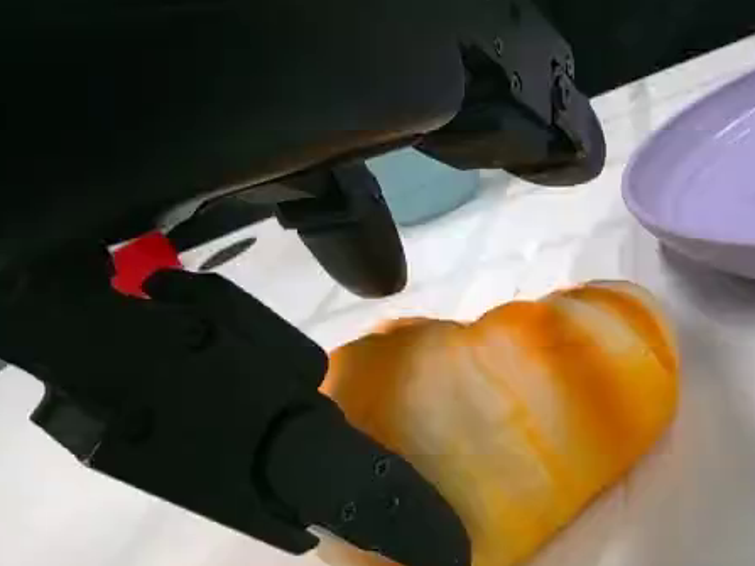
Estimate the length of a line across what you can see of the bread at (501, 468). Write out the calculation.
True span ≈ 5.4 cm
Edge pixels: (473, 320), (520, 565)
Span in the image = sqrt((520 - 473)^2 + (565 - 320)^2) = 249 px
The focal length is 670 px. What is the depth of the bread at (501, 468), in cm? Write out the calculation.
Depth = focal length * true span / span in the image = 670 * 5.4 / 249 = 14.5 cm
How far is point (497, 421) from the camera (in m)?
0.137
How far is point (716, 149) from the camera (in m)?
0.281
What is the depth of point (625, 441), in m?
0.148
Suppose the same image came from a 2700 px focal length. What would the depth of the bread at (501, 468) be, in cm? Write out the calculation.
Depth = focal length * true span / span in the image = 2700 * 5.4 / 249 = 58.6 cm
